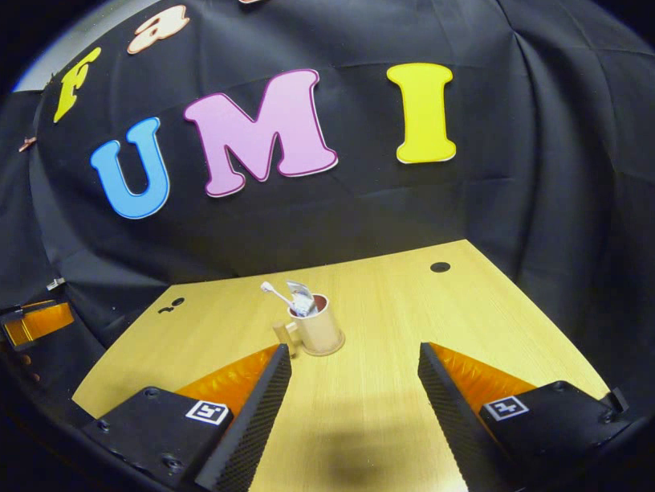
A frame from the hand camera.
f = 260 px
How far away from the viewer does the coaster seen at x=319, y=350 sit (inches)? 18.2 inches.
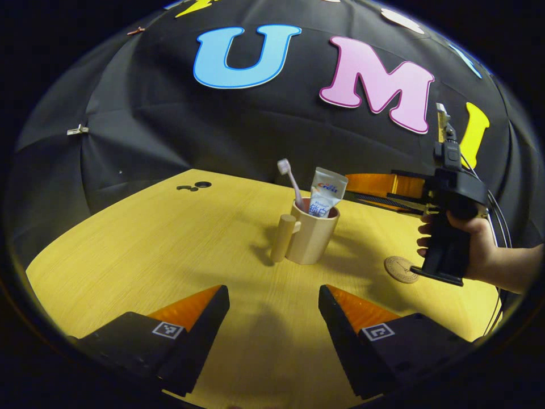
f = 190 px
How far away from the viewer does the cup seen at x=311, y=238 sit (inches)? 10.1 inches.
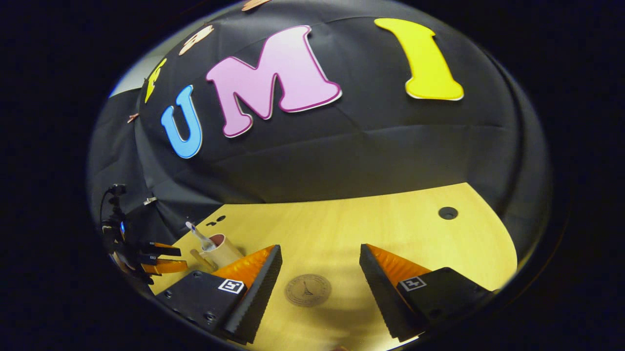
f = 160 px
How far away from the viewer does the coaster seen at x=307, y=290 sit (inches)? 8.5 inches.
